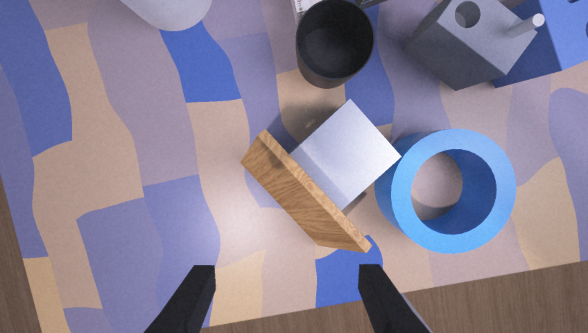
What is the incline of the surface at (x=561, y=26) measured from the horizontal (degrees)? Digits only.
0
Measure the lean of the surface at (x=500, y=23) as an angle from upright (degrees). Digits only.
90
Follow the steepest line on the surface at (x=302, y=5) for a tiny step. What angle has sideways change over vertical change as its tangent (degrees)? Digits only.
90
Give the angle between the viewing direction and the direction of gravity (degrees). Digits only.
5
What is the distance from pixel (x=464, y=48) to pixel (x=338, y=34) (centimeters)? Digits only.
11.3
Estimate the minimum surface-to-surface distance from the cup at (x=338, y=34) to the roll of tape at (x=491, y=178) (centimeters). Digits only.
7.8
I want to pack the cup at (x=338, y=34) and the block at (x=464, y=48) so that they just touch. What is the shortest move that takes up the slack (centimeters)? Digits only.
4.2
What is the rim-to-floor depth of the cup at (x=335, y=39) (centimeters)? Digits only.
4.9
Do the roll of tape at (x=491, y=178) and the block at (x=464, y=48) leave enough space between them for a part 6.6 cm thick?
No
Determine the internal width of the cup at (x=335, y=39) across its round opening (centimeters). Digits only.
6.3
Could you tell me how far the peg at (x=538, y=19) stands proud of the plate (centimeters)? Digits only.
2.3
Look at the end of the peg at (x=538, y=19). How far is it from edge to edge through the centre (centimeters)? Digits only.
0.8
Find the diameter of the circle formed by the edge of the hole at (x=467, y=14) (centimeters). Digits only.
2.0
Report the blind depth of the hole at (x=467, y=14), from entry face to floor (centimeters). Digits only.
1.8
